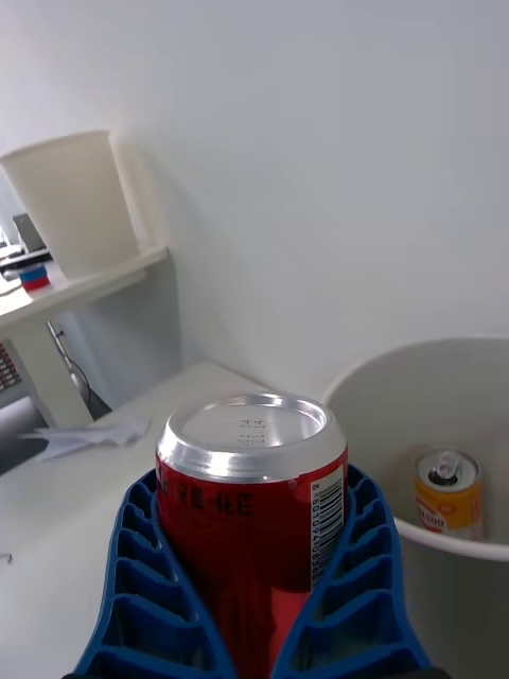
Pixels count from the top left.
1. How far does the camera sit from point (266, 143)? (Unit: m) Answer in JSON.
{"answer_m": 0.495}
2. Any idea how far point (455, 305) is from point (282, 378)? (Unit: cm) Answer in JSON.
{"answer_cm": 35.8}
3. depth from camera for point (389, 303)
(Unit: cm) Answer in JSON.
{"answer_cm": 45.6}
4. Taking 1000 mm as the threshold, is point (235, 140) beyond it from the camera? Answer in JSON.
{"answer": false}
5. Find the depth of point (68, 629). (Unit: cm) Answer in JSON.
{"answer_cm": 45.8}
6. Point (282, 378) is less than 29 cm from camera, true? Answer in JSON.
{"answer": false}
